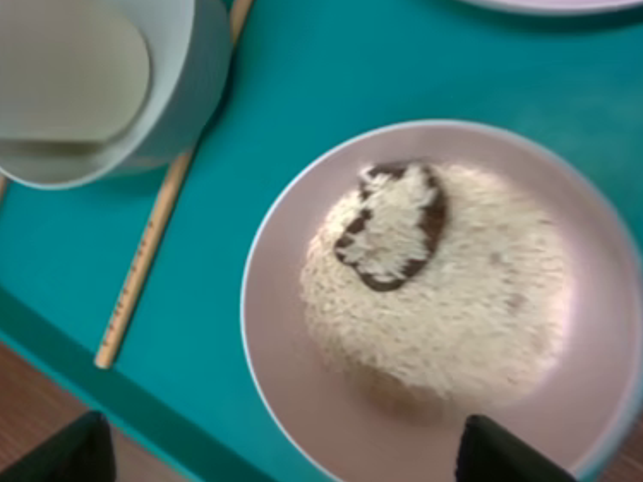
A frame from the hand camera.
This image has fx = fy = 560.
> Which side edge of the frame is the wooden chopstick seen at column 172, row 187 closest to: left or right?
left
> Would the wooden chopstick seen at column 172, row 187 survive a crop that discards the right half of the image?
yes
